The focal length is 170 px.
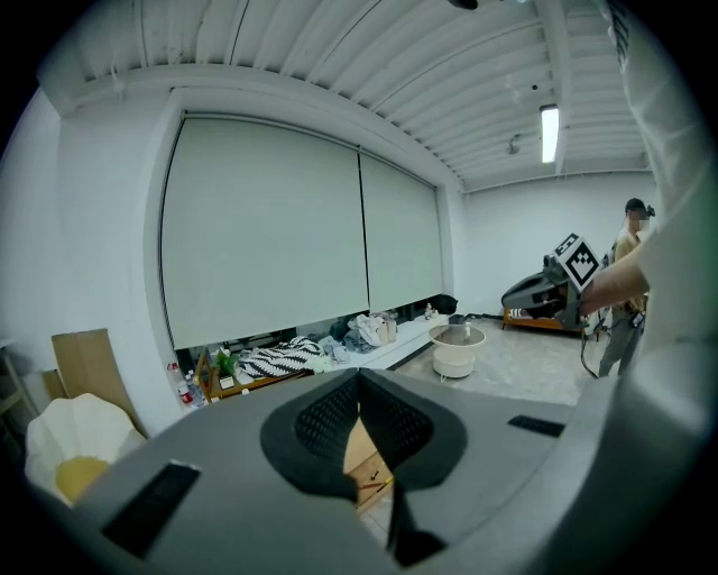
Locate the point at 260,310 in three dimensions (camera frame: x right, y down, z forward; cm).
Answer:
(-73.6, 17.3, 117.8)

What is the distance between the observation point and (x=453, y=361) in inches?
61.13

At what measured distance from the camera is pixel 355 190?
165.0 centimetres

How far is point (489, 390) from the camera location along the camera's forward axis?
4.097 feet

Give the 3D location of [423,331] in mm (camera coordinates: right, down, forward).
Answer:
(875, 597, 2172)

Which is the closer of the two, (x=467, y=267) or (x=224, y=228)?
(x=224, y=228)

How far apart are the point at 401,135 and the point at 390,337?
8.049ft

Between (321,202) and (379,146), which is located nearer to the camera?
(321,202)

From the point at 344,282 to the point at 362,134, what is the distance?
5.264ft

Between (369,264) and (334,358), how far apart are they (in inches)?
39.69

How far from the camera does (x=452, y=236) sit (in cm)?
267.4

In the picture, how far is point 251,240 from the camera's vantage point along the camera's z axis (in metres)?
1.115

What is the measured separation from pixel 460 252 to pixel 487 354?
6.182 ft

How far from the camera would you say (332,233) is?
1.524 m

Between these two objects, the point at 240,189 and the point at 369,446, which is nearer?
the point at 369,446

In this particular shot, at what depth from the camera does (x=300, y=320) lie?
137.0cm

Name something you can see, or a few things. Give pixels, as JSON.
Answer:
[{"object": "drawer", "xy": [377, 481]}]

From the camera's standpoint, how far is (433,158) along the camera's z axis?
2171mm
